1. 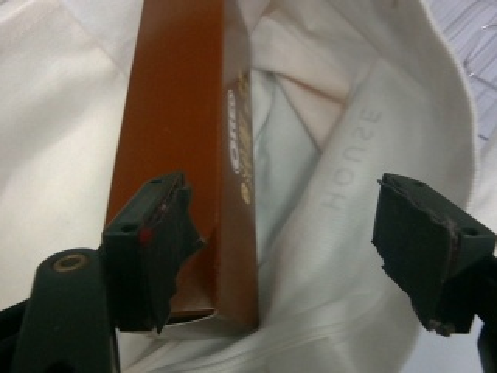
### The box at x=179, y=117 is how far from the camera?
That's 14.3 cm.

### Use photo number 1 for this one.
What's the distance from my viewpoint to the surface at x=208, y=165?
That's 12.9 cm.

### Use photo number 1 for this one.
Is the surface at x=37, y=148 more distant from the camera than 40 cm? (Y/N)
N

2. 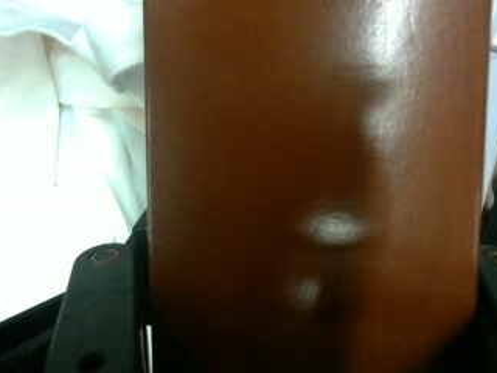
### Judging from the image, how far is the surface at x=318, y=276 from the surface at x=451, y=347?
They're about 3.0 cm apart.

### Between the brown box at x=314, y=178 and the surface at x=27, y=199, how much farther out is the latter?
Looks like 17.2 cm.

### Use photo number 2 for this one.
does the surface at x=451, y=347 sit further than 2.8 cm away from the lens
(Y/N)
Y

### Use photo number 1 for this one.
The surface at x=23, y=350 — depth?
4.9 cm, roughly.

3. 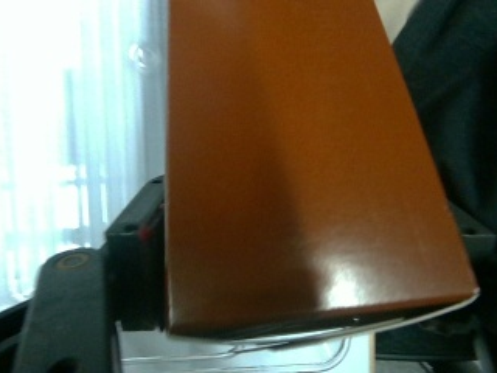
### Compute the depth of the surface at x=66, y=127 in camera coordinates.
18.0 cm from the camera.

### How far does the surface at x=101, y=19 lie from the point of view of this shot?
18.0 cm.

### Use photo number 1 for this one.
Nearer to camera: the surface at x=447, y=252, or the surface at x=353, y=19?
The surface at x=447, y=252, it seems.

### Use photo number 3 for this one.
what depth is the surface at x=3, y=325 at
Roughly 6.5 cm from the viewpoint.

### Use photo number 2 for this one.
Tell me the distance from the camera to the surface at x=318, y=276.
It's roughly 6.4 cm from the lens.

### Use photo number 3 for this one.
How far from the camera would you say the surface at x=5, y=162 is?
About 17.9 cm.

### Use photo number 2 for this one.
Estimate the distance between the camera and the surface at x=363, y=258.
6.3 cm, roughly.

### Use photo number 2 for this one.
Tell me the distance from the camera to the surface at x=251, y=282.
Maybe 6.6 cm.

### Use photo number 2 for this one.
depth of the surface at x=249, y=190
Looks like 6.4 cm.

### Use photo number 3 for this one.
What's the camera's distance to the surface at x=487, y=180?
Somewhere near 25.5 cm.

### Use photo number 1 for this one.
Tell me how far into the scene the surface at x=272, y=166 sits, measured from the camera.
20.4 cm from the camera.

